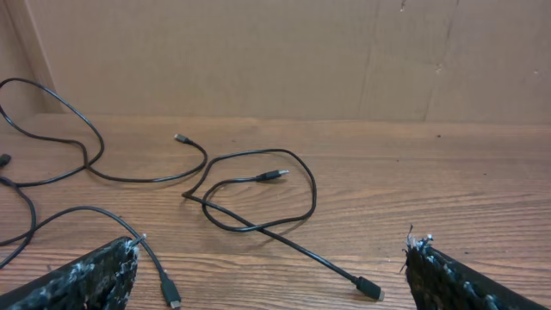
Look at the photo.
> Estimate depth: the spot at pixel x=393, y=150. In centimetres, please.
roughly 50.3 cm
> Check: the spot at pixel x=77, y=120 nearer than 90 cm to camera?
yes
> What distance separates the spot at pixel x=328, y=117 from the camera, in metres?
roughly 0.624 m
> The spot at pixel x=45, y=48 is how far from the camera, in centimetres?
roughly 57.0 cm
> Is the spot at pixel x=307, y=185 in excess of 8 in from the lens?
yes
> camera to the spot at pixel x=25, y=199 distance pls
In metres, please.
roughly 0.369 m
